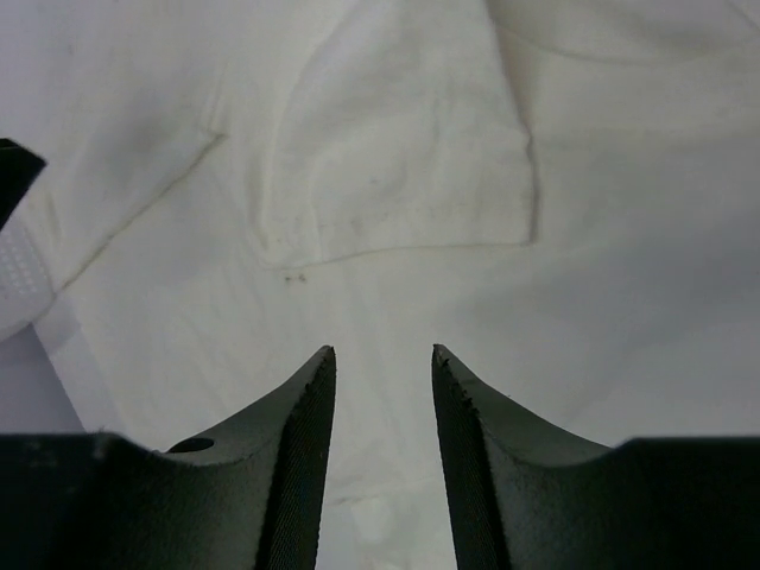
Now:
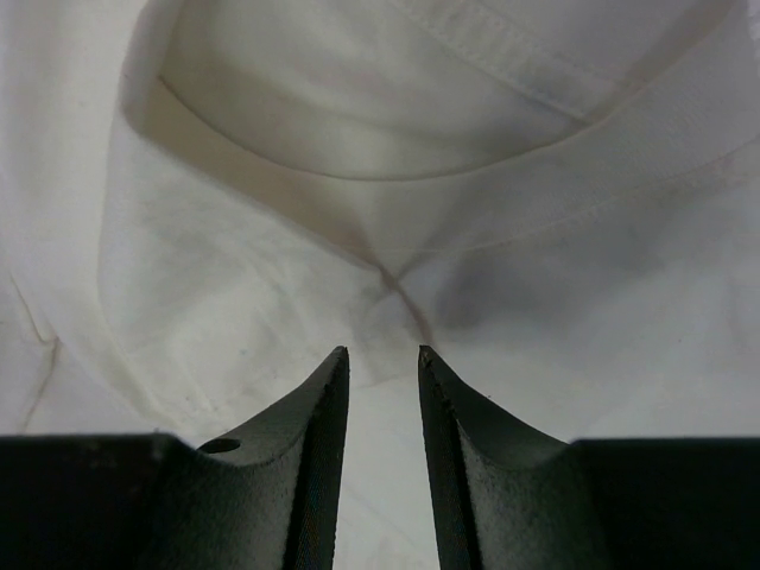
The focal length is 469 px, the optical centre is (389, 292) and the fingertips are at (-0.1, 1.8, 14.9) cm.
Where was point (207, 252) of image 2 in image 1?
[412, 60]
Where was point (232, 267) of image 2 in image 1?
[416, 91]
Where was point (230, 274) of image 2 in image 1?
[410, 101]
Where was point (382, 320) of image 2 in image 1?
[506, 186]
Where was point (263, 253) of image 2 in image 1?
[451, 83]
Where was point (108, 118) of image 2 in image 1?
out of view
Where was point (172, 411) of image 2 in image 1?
[274, 229]
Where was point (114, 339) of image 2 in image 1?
[276, 137]
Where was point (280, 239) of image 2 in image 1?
[479, 69]
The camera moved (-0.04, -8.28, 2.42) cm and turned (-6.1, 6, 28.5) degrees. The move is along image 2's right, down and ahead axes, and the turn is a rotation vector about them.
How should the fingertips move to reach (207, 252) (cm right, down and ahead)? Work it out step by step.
Match in image 1: (412, 60)
Lens distortion: small
Without the rotation = (412, 60) rotated by (6.1, -6, -28.5) degrees = (230, 24)
Shift in y = 24 - 252 = -228 px
Pixels from centre = 24 - 292 = -268 px
Depth = (focal length * move down - pixels from centre * move ahead) / shift = (469 * (-8.28) - (-268) * 2.42) / (-228) = (-3883.32 - (-648.56)) / (-228) = -3234.76 / (-228) = 14.2 cm
Right of the camera = (x - centre x) * depth / focal length = (207 - 389) * 14.2 / 469 = -5.5 cm
Down from the camera = (y - centre y) * depth / focal length = (252 - 292) * 14.2 / 469 = -1.2 cm
Offset = (right, down, depth) - fingertips = (-5.5, -1.2, 14.2) - (-0.1, 1.8, 14.9) = (-5.4, -3.0, -0.7) cm
Between the fingers? no
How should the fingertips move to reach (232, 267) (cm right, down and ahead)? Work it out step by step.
Match in image 1: (416, 91)
Lens distortion: small
Without the rotation = (416, 91) rotated by (6.1, -6, -28.5) degrees = (251, 53)
Shift in y = 53 - 267 = -214 px
Pixels from centre = 53 - 292 = -239 px
Depth = (focal length * move down - pixels from centre * move ahead) / shift = (469 * (-8.28) - (-239) * 2.42) / (-214) = (-3883.32 - (-578.38)) / (-214) = -3304.94 / (-214) = 15.4 cm
Right of the camera = (x - centre x) * depth / focal length = (232 - 389) * 15.4 / 469 = -5.2 cm
Down from the camera = (y - centre y) * depth / focal length = (267 - 292) * 15.4 / 469 = -0.8 cm
Offset = (right, down, depth) - fingertips = (-5.2, -0.8, 15.4) - (-0.1, 1.8, 14.9) = (-5.1, -2.6, 0.5) cm
Between the fingers? no
